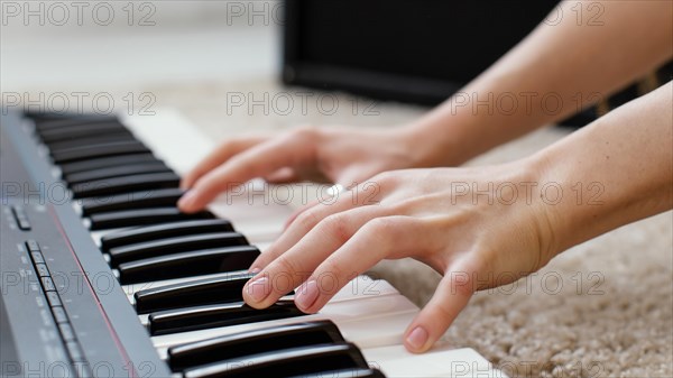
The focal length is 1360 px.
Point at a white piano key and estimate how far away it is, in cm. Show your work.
Location: (341, 295)
Endpoints: (121, 286), (397, 291)
Apparent size = √((397 - 121)² + (291 - 286)²) = 276 px
Real size ≈ 13.8 cm
Distance = focal length × real size / apparent size = 1360 × 13.8 / 276 = 68.0 cm
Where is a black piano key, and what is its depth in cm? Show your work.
Location: (254, 343)
Endpoints: (168, 357), (337, 328)
Apparent size = √((337 - 168)² + (357 - 328)²) = 171 px
Real size ≈ 7.6 cm
Distance = focal length × real size / apparent size = 1360 × 7.6 / 171 = 60.4 cm
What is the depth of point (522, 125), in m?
0.902
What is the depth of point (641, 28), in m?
0.867
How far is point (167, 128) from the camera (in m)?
0.999
